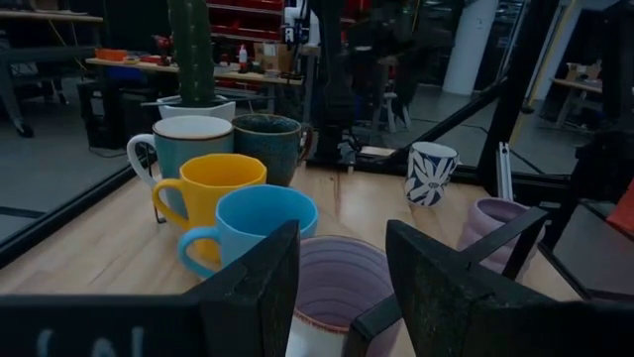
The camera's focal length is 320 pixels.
Please estimate how far the blue mug near (259, 206) lies ahead of the gripper tips along its pointing axis. Report lengths in centimetres. -> 19.1
How far must the fingertips go to be at the white handle near (144, 138) (centimetres)? -> 38.5
Would the gripper have to move left or right to meet the blue mug near (259, 206)? -> left
